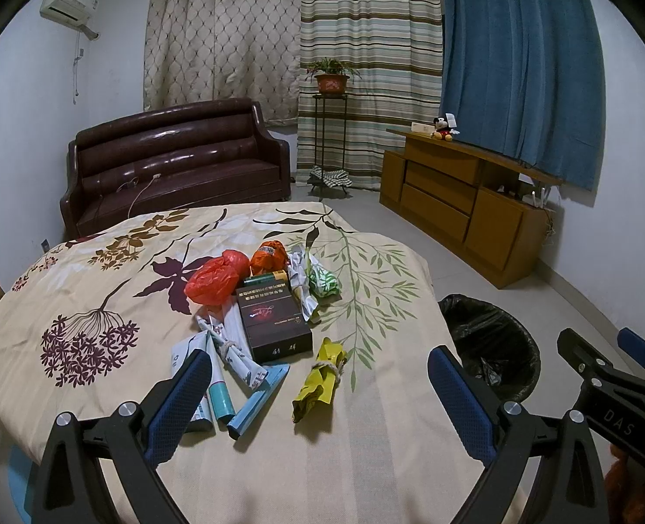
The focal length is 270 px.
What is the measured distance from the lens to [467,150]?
1245 millimetres

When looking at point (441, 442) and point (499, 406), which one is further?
point (441, 442)

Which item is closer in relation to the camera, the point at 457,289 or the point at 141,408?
the point at 141,408

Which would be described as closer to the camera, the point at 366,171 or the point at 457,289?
the point at 457,289

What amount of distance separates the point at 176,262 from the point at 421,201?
5.796 feet

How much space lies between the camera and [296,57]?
2.147m

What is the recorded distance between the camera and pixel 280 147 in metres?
2.053

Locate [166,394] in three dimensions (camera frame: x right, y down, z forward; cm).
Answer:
(-5.4, 4.5, 7.2)

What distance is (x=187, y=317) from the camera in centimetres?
26.4

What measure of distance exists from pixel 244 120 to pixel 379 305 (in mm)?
2571

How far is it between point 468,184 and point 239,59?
92.42 inches

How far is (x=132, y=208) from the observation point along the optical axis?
4.836 ft

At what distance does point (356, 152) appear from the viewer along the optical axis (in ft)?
7.920

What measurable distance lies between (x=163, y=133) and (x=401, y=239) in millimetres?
2171

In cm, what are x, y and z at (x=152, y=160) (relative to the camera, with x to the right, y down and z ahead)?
(-145.9, -90.5, 185.6)

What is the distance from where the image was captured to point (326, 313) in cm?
28.2

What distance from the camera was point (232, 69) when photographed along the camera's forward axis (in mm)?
2021

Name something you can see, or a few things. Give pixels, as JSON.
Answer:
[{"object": "yellow wrapper", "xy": [322, 379]}]
